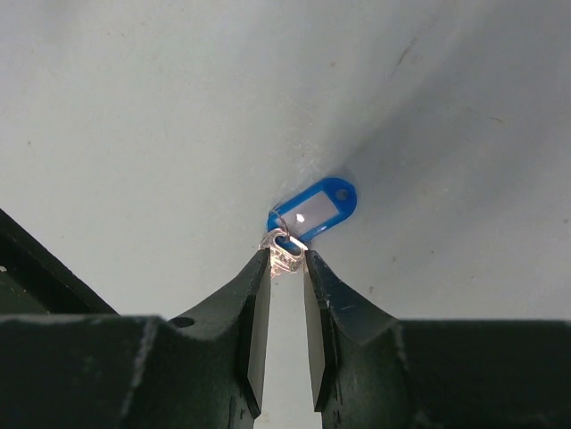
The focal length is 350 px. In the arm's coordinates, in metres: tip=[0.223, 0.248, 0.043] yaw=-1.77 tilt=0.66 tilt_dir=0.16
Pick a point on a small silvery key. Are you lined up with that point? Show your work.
Small silvery key: at (285, 254)
Going straight down, the gripper lands at: (302, 234)
Error right in the picture ≈ -0.009 m
Error up in the picture ≈ -0.011 m
Picture right, in the arm's axes = (cos(yaw), sin(yaw)) = (cos(-1.77), sin(-1.77)) = (-0.198, -0.980)
Picture up, in the arm's axes = (-sin(yaw), cos(yaw)) = (0.980, -0.198)
Move = error right · picture right + error up · picture up = -0.009 · (-0.198, -0.980) + (-0.011) · (0.980, -0.198) = (-0.009, 0.011) m
Target = tip + move = (0.223, 0.248) + (-0.009, 0.011) = (0.214, 0.259) m
Distance to move = √((-0.009)² + 0.011²) = 0.014 m
Lined up (within 0.02 m)? 0.014 < 0.02, so yes
